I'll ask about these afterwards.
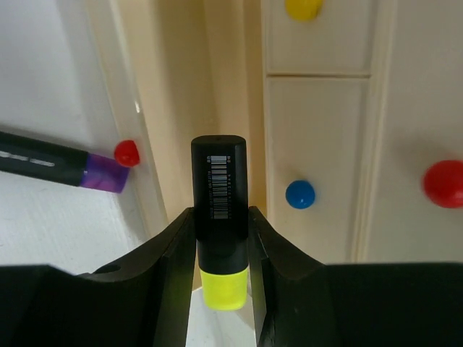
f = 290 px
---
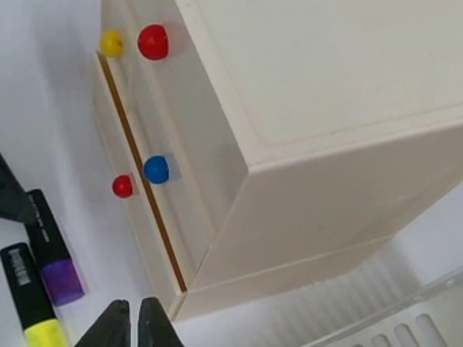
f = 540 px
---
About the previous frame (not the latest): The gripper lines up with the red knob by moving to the right.
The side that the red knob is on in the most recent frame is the left.
